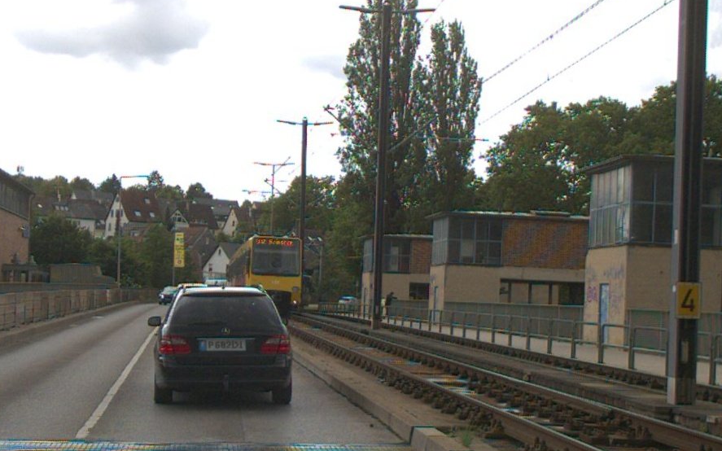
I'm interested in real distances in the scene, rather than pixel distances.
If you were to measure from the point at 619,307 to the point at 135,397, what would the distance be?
24.9 metres

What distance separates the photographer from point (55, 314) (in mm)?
46273

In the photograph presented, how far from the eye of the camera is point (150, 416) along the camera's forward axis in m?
14.7

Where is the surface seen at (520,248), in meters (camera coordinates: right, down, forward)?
(7.91, 1.11, 66.69)

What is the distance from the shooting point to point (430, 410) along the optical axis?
14282mm

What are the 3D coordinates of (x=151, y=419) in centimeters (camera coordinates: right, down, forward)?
(-232, 205, 1437)

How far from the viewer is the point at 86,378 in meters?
20.6

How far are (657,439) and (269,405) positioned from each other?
5.16m

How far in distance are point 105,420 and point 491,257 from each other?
5697 centimetres

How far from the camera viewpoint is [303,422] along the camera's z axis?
14.4 metres

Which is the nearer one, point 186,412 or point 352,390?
point 186,412

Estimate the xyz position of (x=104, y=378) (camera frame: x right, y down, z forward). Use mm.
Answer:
(-4086, 2320, 20622)

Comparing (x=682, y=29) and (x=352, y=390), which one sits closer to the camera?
(x=682, y=29)

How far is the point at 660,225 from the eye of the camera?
43.0 meters

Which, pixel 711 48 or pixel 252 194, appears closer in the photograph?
pixel 711 48

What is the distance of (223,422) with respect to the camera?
46.6 ft

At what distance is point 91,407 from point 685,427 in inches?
273

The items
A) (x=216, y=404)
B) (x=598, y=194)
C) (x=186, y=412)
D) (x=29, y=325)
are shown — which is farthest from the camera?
(x=598, y=194)

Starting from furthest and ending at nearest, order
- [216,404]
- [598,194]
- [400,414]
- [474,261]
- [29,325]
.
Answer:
[474,261], [598,194], [29,325], [216,404], [400,414]

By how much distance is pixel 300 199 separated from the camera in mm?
67291

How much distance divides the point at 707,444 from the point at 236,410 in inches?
230

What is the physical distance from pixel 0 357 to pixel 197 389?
35.9 feet

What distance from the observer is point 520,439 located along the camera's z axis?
1297 centimetres
